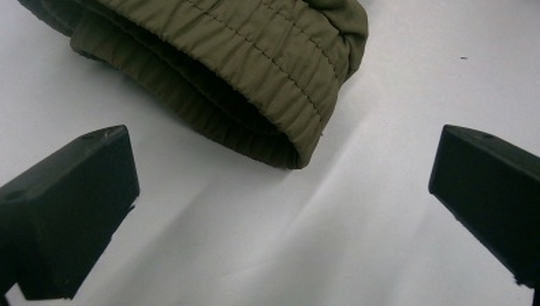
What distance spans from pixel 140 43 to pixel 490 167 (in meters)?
0.118

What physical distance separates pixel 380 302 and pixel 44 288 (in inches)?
4.33

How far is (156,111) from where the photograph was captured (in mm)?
136

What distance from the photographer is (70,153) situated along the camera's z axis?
0.065 meters

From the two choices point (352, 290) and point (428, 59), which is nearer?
point (352, 290)

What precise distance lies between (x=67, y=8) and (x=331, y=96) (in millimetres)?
100

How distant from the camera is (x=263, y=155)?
0.135m

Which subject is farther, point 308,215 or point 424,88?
point 424,88

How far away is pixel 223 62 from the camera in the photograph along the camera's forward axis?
0.083m

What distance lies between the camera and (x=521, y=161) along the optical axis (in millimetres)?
62

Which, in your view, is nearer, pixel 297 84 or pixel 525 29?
pixel 297 84

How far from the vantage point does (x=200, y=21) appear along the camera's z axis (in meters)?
0.082

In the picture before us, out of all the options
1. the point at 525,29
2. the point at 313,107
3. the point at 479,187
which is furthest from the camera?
the point at 525,29

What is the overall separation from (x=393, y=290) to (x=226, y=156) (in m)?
0.089

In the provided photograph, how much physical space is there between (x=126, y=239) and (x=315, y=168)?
0.273 ft

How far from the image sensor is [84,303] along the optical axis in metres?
0.095

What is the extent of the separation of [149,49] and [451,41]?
20.6 cm

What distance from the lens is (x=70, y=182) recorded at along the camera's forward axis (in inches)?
2.28

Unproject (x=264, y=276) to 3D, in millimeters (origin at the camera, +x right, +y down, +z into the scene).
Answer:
(-2, 47, 111)

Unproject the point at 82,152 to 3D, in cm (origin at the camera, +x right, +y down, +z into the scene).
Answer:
(-4.1, 0.0, 6.4)

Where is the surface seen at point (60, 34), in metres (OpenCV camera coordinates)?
(-0.103, -0.058, 0.145)

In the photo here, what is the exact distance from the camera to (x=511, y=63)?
21.5 centimetres

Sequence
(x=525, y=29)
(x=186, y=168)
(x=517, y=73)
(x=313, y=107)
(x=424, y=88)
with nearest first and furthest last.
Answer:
(x=313, y=107) < (x=186, y=168) < (x=424, y=88) < (x=517, y=73) < (x=525, y=29)
